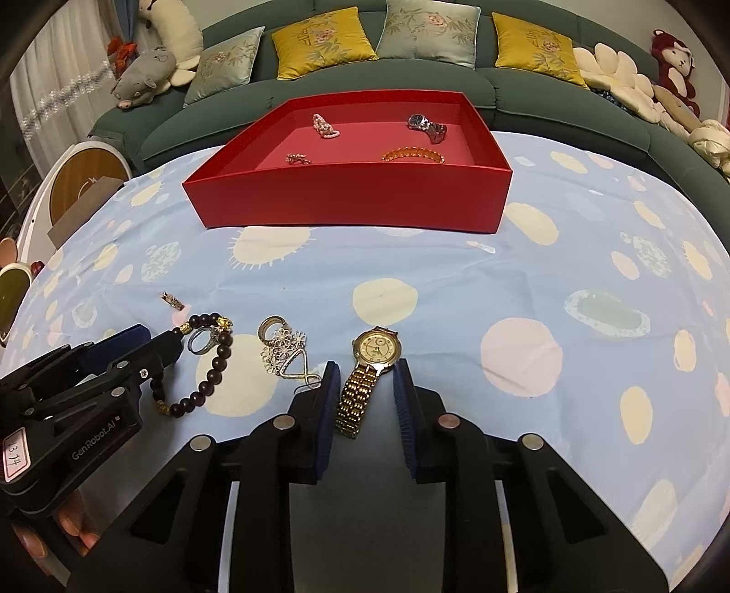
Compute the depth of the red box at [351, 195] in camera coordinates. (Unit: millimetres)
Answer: 174 mm.
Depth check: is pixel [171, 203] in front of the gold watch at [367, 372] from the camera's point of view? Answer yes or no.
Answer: No.
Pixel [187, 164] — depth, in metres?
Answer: 0.345 m.
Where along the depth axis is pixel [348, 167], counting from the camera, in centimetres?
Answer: 15.6 cm.
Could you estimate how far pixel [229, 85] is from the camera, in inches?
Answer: 35.5 in.
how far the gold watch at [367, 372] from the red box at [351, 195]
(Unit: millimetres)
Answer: 111 mm.
